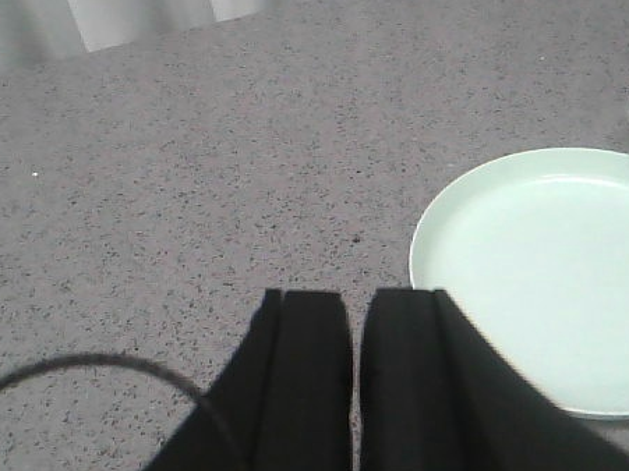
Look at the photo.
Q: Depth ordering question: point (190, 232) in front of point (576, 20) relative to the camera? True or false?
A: True.
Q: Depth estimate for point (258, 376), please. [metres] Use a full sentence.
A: From the viewpoint of this photo, point (258, 376) is 0.091 metres away.
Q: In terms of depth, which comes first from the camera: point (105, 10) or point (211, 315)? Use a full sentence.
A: From the camera's viewpoint, the closer of point (105, 10) and point (211, 315) is point (211, 315).
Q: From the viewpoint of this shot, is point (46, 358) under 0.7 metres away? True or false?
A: True.
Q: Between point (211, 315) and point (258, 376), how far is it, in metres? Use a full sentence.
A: The vector from point (258, 376) to point (211, 315) has a length of 0.322 metres.
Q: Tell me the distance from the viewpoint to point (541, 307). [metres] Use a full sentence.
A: Point (541, 307) sits 0.367 metres from the camera.
